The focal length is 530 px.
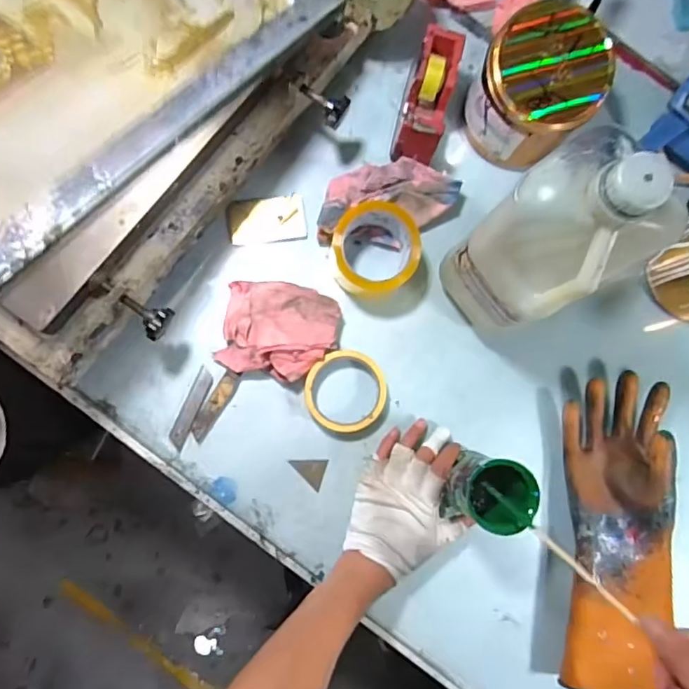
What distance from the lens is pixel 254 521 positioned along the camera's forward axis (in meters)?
0.612

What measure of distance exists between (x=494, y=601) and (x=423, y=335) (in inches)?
13.00

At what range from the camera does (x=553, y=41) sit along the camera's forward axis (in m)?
0.584

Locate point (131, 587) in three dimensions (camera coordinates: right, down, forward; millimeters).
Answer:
(-532, 606, 1296)

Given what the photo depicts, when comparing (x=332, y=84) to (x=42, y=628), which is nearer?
(x=332, y=84)

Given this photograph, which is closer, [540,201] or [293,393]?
[540,201]

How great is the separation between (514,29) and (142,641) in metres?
1.460

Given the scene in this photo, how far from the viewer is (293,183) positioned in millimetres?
668

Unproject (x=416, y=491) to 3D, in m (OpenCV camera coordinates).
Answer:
(0.080, 0.163, 0.582)

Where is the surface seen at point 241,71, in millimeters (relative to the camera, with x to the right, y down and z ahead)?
(-92, -244, 481)

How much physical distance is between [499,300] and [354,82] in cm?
36.0

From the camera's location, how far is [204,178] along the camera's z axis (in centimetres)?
58.2

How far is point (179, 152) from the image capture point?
54.5 centimetres

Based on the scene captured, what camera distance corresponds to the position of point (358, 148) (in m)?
0.679

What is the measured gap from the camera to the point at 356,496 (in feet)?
1.963

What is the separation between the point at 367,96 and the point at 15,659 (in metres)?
1.525

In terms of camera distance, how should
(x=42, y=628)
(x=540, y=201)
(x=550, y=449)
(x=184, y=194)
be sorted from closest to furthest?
(x=540, y=201) → (x=184, y=194) → (x=550, y=449) → (x=42, y=628)

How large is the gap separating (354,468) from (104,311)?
0.329 meters

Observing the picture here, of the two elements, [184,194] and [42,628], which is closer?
[184,194]

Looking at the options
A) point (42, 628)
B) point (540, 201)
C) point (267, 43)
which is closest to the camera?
point (540, 201)

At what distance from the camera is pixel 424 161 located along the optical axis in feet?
2.149

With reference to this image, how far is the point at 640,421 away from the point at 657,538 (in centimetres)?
13.5

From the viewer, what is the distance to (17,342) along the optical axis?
54.7cm
